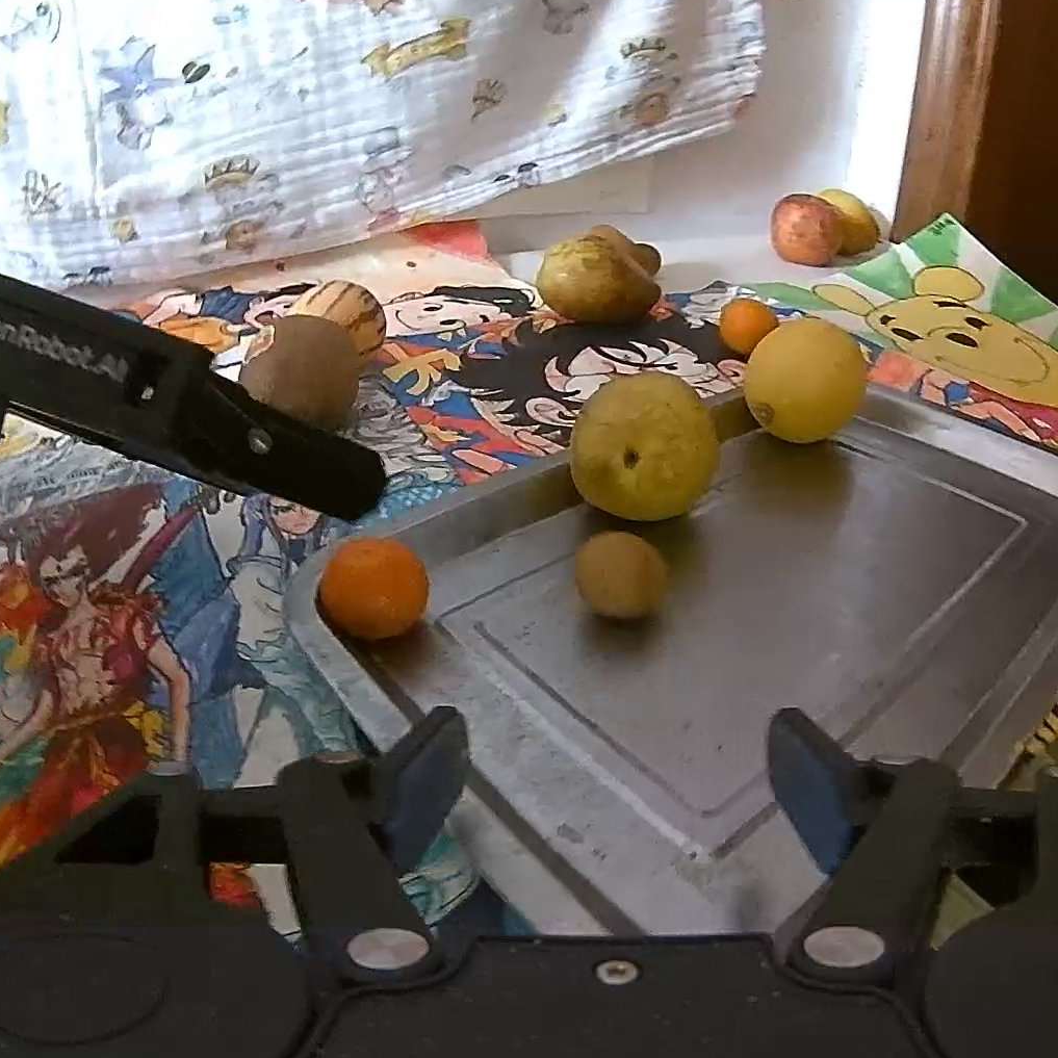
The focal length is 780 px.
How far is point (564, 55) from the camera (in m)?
0.473
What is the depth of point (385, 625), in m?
0.221
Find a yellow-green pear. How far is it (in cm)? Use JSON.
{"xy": [646, 445], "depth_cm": 25.4}
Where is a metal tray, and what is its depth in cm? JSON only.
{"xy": [818, 653], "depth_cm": 22.9}
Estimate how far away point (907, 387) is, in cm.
38.4
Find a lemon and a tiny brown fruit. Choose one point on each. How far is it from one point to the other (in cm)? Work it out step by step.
Lemon: pixel (804, 380), depth ~ 31.6 cm
Tiny brown fruit: pixel (622, 572), depth ~ 23.2 cm
Offset across the image ~ 10.8 cm
Depth offset = 31.6 - 23.2 = 8.4 cm
Total distance = sqrt(offset across the image**2 + depth offset**2) = sqrt(10.8**2 + 8.4**2) = 13.7 cm
